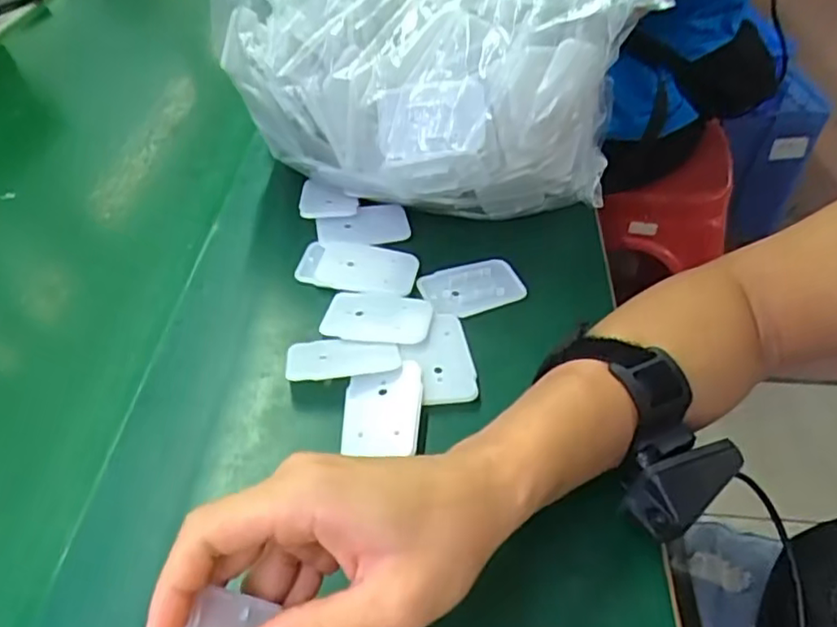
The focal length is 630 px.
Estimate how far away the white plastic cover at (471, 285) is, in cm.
43.4
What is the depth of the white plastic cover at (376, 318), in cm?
40.8
